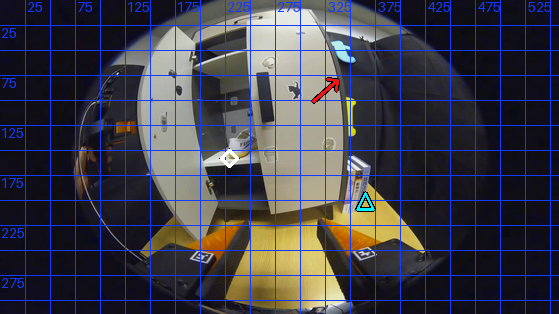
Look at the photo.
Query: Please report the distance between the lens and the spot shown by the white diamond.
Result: 47 cm
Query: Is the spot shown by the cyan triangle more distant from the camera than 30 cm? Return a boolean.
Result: true
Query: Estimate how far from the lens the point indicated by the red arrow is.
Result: 32 cm
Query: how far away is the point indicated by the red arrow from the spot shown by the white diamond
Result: 46 cm
